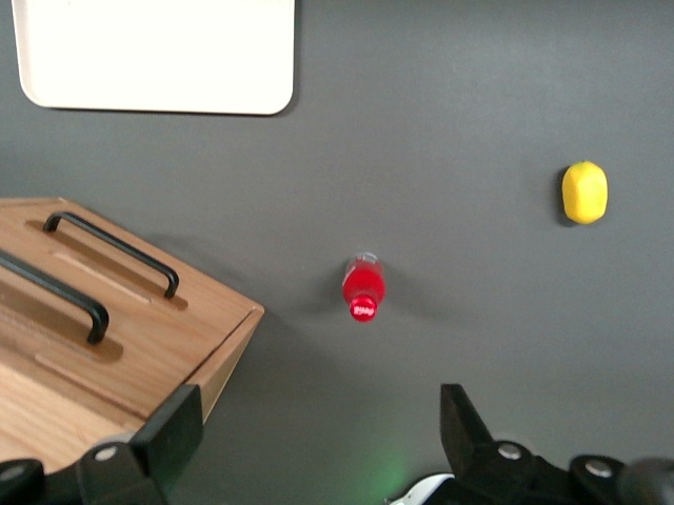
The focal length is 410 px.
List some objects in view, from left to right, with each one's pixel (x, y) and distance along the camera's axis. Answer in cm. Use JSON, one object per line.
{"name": "wooden box", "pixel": [171, 324], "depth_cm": 42.6}
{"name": "white tray", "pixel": [196, 56], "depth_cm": 54.5}
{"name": "red bottle", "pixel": [363, 284], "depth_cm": 45.0}
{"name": "yellow lemon", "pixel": [585, 184], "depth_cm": 51.7}

